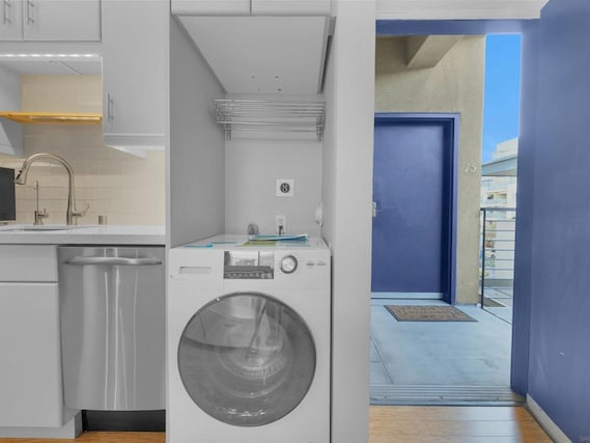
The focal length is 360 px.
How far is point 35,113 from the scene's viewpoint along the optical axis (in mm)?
2094

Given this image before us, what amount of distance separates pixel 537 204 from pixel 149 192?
2287mm

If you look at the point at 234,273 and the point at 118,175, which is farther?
the point at 118,175

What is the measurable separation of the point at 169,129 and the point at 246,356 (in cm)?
93

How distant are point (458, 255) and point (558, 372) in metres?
2.44

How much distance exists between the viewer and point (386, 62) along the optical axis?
13.0 ft

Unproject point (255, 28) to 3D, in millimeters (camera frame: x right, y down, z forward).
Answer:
(-159, -780, 1442)

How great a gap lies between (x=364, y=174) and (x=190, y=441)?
1246mm

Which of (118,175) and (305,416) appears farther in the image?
(118,175)

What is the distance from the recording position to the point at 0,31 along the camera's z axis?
1.90m

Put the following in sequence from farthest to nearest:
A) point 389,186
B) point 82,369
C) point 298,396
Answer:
point 389,186, point 82,369, point 298,396

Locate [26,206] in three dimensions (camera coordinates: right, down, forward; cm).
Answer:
(-175, -9, 234)

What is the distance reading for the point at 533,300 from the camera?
1.91m

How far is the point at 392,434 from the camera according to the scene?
68.9 inches

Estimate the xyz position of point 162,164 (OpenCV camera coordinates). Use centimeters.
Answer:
(-87, -38, 236)

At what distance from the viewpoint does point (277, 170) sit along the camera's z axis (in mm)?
2173

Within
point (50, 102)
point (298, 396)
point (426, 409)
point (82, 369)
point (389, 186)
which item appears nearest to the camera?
point (298, 396)

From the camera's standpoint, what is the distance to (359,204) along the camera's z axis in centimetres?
134

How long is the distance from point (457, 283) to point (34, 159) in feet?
13.0

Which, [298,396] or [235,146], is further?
[235,146]

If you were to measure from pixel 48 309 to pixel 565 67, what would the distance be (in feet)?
8.52

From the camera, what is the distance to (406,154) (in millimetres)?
4065

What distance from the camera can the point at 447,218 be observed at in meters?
4.02
